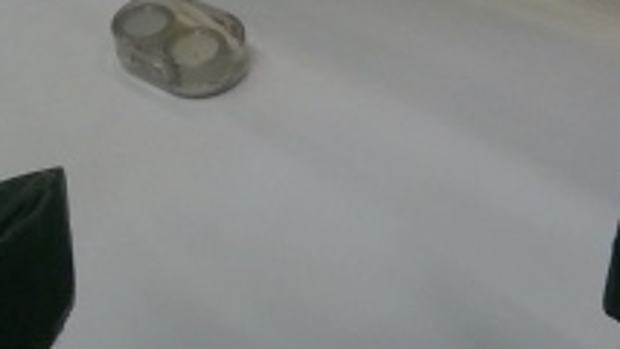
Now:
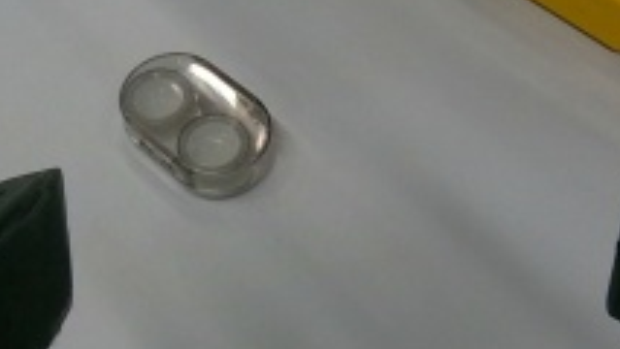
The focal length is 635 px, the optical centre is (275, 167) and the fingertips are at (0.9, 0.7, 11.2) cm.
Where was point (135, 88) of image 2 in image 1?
[125, 18]
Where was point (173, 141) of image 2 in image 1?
[160, 50]
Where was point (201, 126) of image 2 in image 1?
[183, 38]
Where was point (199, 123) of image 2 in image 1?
[181, 36]
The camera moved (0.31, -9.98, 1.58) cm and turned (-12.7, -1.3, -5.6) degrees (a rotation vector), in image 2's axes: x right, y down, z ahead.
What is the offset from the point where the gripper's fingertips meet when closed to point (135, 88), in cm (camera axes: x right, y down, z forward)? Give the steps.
Match in image 1: (125, 18)
Lens distortion: small
Without the rotation = (125, 18) rotated by (12.7, 1.3, 5.6) degrees = (152, -155)
Shift in y = -155 − 88 = -243 px
Pixels from centre = -155 − 167 = -322 px
Depth = (focal length × move down − pixels from centre × move ahead) / shift = (635 × (-9.98) − (-322) × 1.58) / (-243) = (-6337.3 − (-508.76)) / (-243) = -5828.54 / (-243) = 24.0 cm
Right of the camera = (x − centre x) × depth / focal length = (135 − 275) × 24.0 / 635 = -5.3 cm
Down from the camera = (y − centre y) × depth / focal length = (88 − 167) × 24.0 / 635 = -3.0 cm
Offset = (right, down, depth) − fingertips = (-5.3, -3.0, 24.0) − (0.9, 0.7, 11.2) = (-6.2, -3.7, 12.8) cm
If I closed now, would that point be between the fingertips? no
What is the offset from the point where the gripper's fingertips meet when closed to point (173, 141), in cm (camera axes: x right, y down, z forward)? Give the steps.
Match in image 1: (160, 50)
Lens distortion: small
Without the rotation = (160, 50) rotated by (12.7, 1.3, 5.6) degrees = (187, -114)
Shift in y = -114 − 141 = -255 px
Pixels from centre = -114 − 167 = -281 px
Depth = (focal length × move down − pixels from centre × move ahead) / shift = (635 × (-9.98) − (-281) × 1.58) / (-255) = (-6337.3 − (-443.98)) / (-255) = -5893.32 / (-255) = 23.1 cm
Right of the camera = (x − centre x) × depth / focal length = (173 − 275) × 23.1 / 635 = -3.7 cm
Down from the camera = (y − centre y) × depth / focal length = (141 − 167) × 23.1 / 635 = -0.9 cm
Offset = (right, down, depth) − fingertips = (-3.7, -0.9, 23.1) − (0.9, 0.7, 11.2) = (-4.6, -1.6, 11.9) cm
If I closed now, would that point be between the fingertips? no
